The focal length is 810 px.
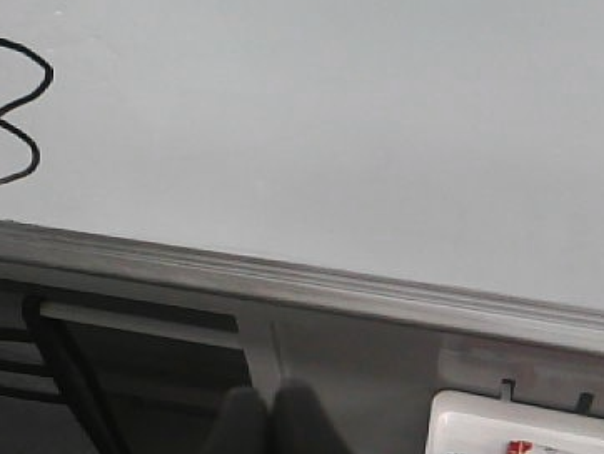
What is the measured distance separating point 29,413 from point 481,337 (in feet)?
1.308

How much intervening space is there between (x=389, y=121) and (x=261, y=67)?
0.058 m

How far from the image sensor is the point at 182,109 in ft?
1.156

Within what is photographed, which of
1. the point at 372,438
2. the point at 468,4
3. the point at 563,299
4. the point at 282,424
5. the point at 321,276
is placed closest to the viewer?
the point at 282,424

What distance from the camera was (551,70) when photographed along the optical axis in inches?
12.18

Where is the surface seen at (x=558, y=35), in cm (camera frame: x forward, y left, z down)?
(30.5, -9.4, -7.0)

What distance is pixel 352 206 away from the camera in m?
0.345

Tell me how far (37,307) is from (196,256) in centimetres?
18.2

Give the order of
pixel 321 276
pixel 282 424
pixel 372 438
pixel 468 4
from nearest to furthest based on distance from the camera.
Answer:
pixel 282 424, pixel 468 4, pixel 321 276, pixel 372 438

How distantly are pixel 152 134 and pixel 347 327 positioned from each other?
12.8cm

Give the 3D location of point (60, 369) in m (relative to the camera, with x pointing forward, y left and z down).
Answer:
(0.551, 0.164, 0.097)

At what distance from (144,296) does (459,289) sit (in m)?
0.160

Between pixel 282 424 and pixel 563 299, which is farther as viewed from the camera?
pixel 563 299

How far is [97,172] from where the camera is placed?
1.223ft

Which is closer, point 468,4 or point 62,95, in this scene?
point 468,4

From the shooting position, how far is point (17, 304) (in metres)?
0.505

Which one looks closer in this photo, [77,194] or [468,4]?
[468,4]

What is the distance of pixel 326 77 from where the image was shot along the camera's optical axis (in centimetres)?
33.2

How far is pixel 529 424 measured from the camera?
0.459 m

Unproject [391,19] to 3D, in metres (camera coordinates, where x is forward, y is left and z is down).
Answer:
(0.319, -0.035, -0.081)

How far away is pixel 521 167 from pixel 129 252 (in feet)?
0.588

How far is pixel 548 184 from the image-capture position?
322 millimetres

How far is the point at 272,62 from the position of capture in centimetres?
33.6
